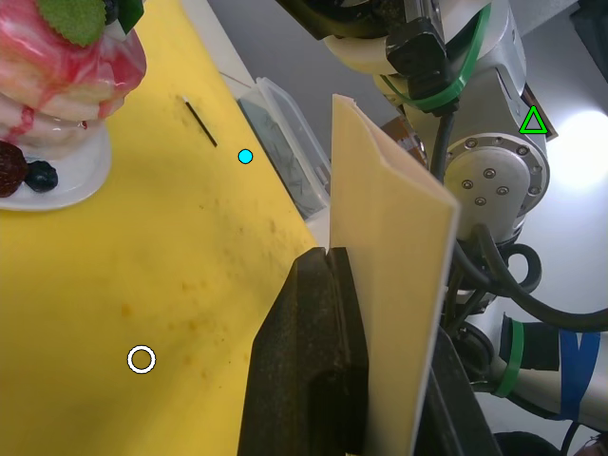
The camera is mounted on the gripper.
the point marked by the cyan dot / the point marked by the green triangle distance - 0.290 meters
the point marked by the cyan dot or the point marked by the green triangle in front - The point marked by the green triangle
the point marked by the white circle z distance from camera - 0.169 meters
